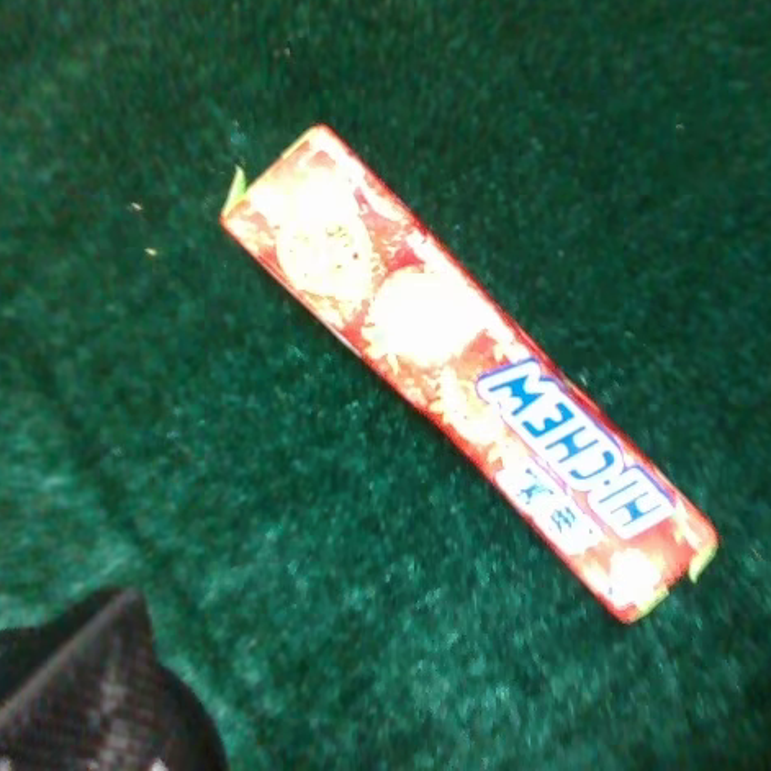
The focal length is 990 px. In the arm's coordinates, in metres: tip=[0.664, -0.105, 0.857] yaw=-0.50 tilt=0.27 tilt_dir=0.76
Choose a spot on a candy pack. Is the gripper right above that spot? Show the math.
Candy pack: pixel (472, 370)
Where the gripper would land: (481, 458)
Error right in the picture: about -0.002 m
Error up in the picture: about 0.018 m
Picture right, in the arm's axes = (cos(yaw), sin(yaw)) = (cos(-0.50), sin(-0.50)) = (0.878, -0.479)
Picture up, in the arm's axes = (-sin(yaw), cos(yaw)) = (0.479, 0.878)
Move = error right * picture right + error up * picture up = -0.002 * (0.878, -0.479) + 0.018 * (0.479, 0.878) = (0.007, 0.017) m
Target = tip + move = (0.664, -0.105) + (0.007, 0.017) = (0.671, -0.088) m
Distance to move = sqrt(0.007^2 + 0.017^2) = 0.018 m
Lined up (within 0.02 m)? 0.018 < 0.02, so yes
